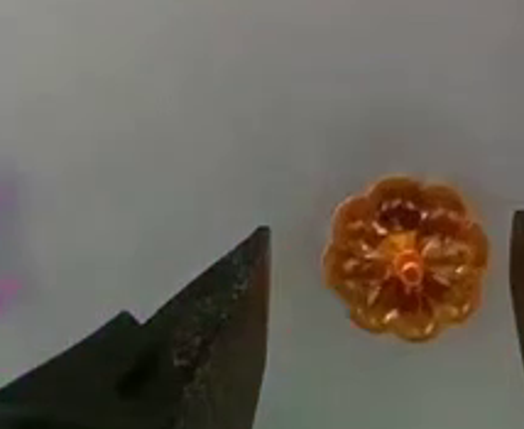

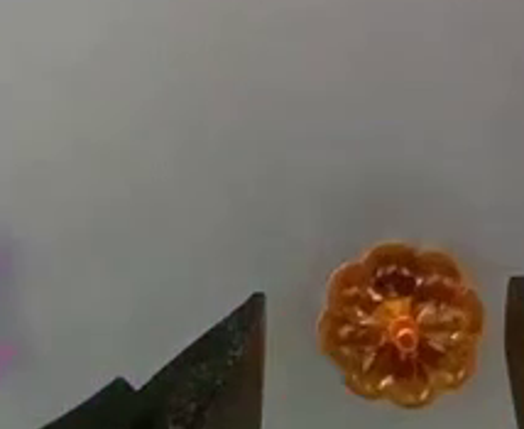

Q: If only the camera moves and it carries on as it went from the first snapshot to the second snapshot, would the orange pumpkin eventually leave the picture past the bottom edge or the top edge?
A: The bottom edge
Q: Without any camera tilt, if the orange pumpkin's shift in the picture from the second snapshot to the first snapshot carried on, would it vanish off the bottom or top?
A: Top
